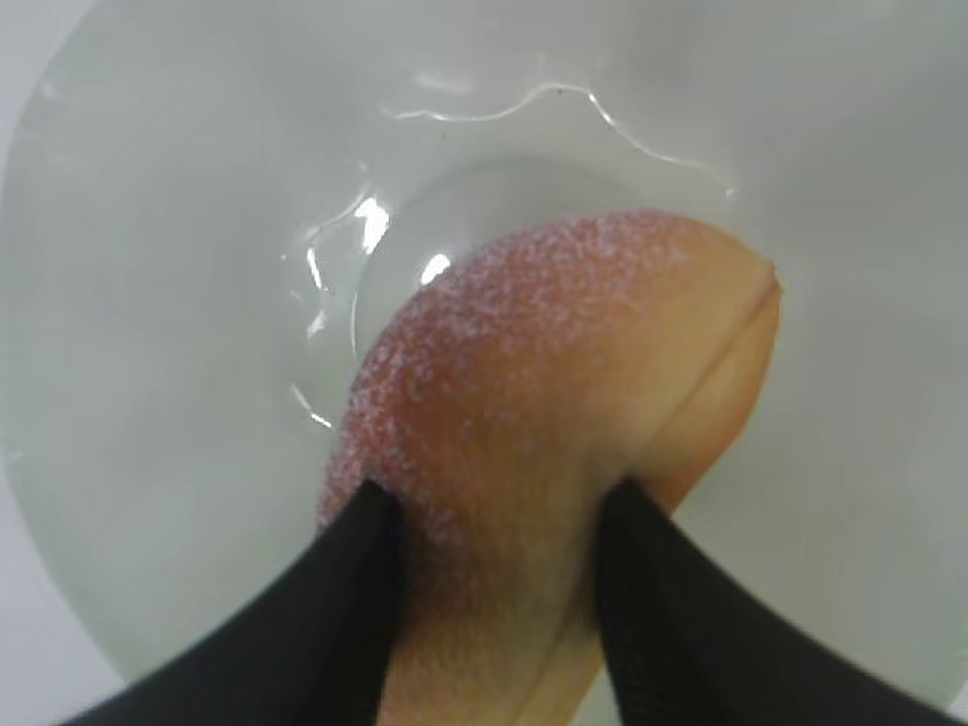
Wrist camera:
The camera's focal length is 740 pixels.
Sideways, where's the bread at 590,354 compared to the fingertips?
0.013 metres right
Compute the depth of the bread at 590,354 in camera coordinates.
0.106 metres
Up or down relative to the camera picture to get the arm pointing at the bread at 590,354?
up
